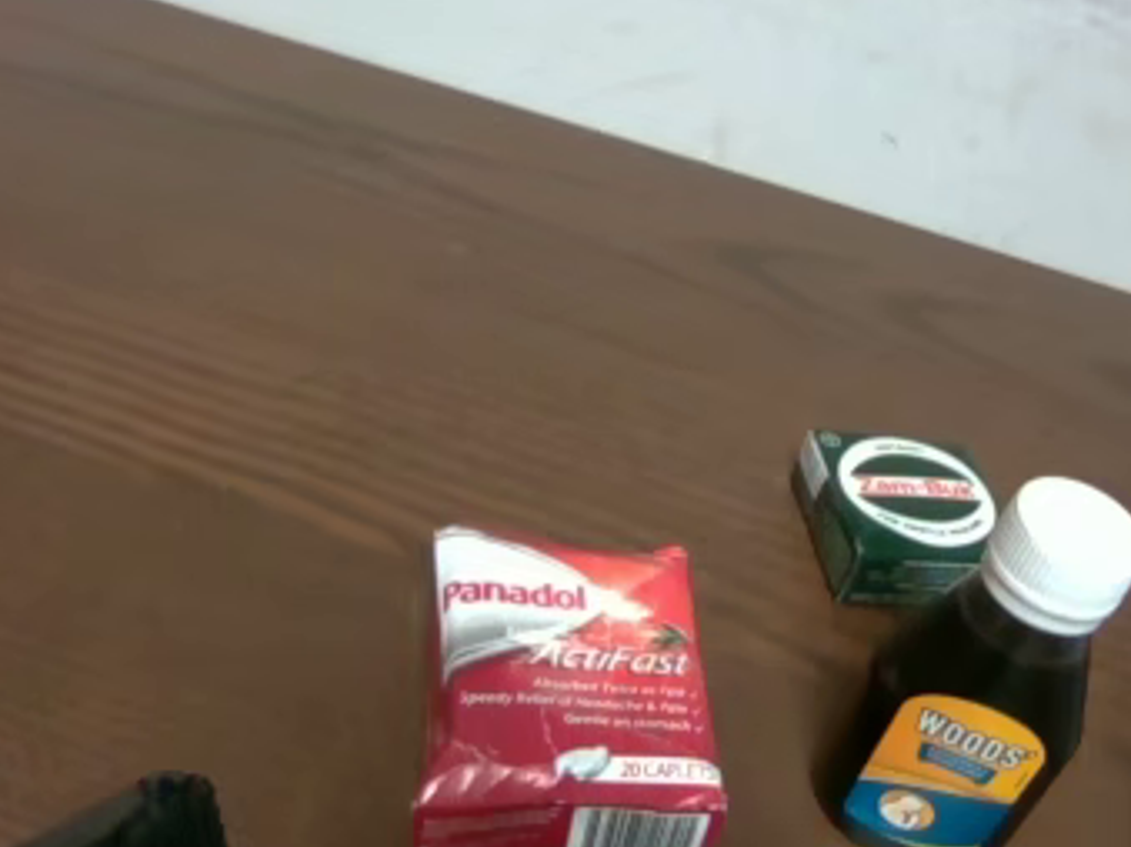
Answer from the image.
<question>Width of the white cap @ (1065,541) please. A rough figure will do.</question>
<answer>My estimate is 3 cm.</answer>
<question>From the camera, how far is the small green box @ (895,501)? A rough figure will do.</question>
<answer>It's 36 cm away.</answer>
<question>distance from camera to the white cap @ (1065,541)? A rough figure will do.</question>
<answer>22 cm from the camera.</answer>
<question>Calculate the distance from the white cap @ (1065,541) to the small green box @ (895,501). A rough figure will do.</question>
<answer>Looks like 14 cm.</answer>
